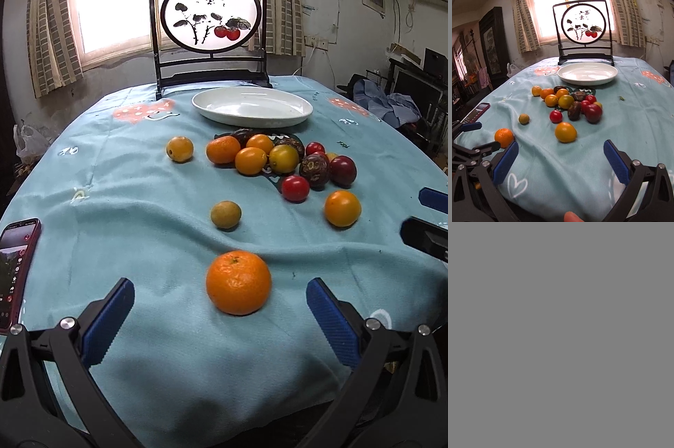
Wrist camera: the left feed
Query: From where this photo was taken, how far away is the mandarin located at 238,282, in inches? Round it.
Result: 5 inches
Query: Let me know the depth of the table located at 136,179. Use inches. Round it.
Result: 10 inches
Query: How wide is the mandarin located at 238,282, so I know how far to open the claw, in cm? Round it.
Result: 4 centimetres
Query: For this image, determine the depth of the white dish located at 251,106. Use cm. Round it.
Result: 43 centimetres
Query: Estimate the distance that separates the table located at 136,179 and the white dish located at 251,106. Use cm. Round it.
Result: 32 centimetres
